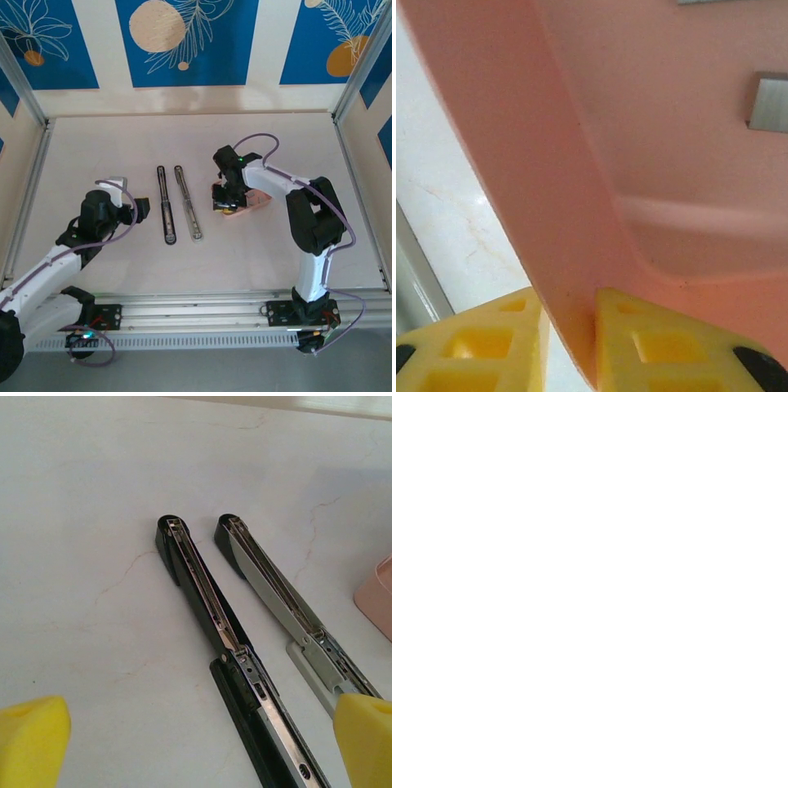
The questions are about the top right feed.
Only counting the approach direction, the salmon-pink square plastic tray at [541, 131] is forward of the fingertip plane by 1.3cm.
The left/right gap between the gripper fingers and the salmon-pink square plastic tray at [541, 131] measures 0.7cm left.
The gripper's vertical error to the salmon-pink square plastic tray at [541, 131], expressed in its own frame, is 4.1cm up.
